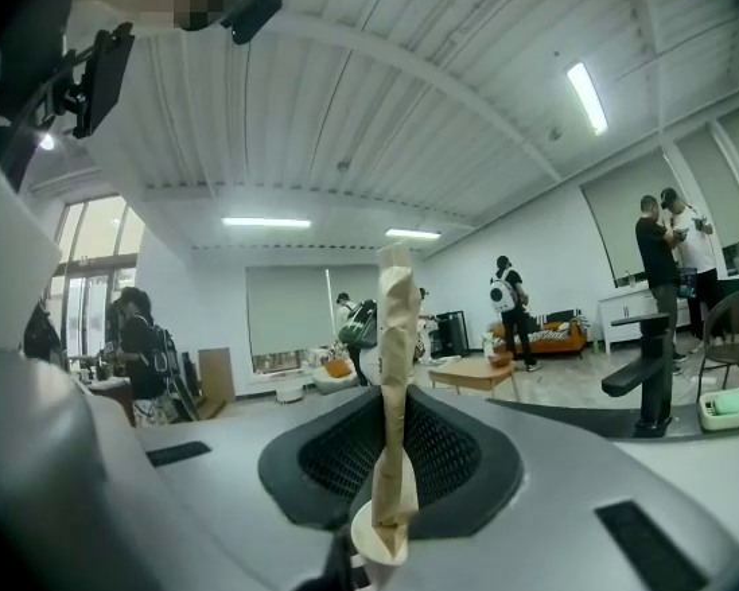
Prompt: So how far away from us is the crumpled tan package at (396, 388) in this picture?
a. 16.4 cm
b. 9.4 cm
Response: b.

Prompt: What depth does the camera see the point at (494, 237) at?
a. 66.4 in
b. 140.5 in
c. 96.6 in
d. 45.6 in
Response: b.

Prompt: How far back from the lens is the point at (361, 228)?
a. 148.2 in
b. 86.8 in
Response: a.

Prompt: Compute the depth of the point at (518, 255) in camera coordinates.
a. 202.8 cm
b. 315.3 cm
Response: b.

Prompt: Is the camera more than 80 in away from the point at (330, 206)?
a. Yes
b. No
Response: a.

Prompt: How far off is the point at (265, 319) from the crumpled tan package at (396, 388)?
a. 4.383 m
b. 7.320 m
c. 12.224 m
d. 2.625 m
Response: a.

